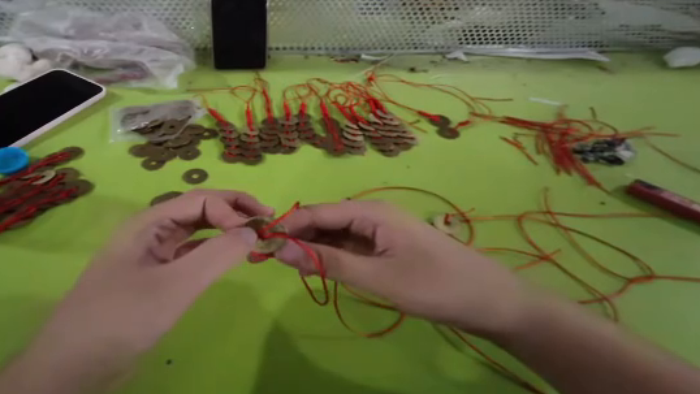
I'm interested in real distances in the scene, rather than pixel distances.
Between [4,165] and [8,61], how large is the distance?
197 mm

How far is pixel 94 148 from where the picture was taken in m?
0.37

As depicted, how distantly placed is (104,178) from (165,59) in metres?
0.21

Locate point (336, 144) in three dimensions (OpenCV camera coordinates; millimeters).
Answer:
(-12, -69, 435)

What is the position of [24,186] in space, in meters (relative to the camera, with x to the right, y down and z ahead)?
(-0.283, -0.003, 0.329)

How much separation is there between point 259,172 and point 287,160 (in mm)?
34

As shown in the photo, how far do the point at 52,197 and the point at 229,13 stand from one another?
1.133 ft

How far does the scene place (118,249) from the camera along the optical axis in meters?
0.18

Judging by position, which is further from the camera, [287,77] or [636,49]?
[636,49]

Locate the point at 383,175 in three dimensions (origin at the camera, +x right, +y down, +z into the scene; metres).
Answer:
(0.031, -0.027, 0.415)

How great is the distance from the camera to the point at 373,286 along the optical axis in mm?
219

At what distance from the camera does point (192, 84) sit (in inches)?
18.74

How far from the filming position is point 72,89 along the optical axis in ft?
1.54

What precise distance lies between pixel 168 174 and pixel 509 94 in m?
0.45

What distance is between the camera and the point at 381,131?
0.46 m

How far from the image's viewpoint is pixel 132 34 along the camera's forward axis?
1.422 feet

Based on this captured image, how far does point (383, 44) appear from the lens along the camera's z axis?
625 millimetres

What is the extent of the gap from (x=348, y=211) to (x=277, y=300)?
0.12 m

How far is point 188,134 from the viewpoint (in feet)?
1.34
